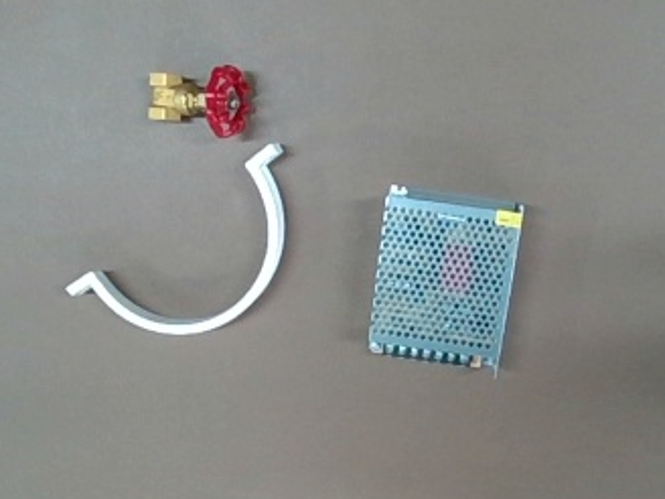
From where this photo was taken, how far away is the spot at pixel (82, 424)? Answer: about 0.660 m
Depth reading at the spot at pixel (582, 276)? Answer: about 0.592 m
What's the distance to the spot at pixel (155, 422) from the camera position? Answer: about 0.651 m
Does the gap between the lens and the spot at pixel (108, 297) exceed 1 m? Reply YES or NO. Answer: NO
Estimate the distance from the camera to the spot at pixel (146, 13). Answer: about 0.613 m
